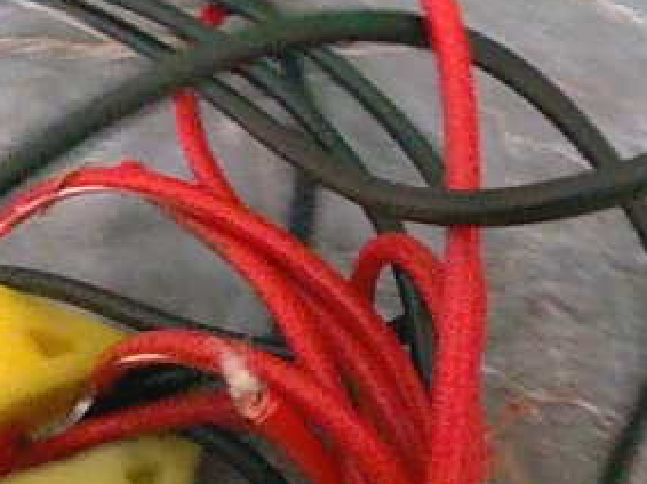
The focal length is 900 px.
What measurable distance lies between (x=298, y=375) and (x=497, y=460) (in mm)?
43

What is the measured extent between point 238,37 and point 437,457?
4.2cm

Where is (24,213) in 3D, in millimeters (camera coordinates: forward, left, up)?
(140, 44, 4)

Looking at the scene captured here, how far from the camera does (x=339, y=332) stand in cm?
9.5

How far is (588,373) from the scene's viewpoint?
0.12m

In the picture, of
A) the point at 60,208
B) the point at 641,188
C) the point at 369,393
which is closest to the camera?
the point at 641,188

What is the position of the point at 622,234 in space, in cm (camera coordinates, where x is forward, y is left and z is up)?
(11.5, -4.0, 0.1)

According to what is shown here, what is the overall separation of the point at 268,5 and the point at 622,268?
58mm

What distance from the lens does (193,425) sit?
4.53 inches

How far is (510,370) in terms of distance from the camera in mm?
119

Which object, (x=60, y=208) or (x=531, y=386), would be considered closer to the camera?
(x=531, y=386)

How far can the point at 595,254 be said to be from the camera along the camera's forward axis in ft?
0.38

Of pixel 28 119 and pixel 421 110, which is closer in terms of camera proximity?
pixel 421 110

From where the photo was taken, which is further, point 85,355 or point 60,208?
point 60,208

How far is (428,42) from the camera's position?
8.8 cm

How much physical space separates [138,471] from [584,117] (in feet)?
0.23

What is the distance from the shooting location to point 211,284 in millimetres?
134

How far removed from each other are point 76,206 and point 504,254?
0.219 ft

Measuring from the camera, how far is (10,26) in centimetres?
15.0

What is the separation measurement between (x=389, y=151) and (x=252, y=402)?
0.167ft

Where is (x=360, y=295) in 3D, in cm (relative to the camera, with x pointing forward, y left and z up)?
(9.5, -0.4, -0.6)

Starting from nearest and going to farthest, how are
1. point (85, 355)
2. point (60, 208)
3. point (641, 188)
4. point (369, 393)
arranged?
1. point (641, 188)
2. point (369, 393)
3. point (85, 355)
4. point (60, 208)

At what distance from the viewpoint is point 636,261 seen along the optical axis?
0.373 feet
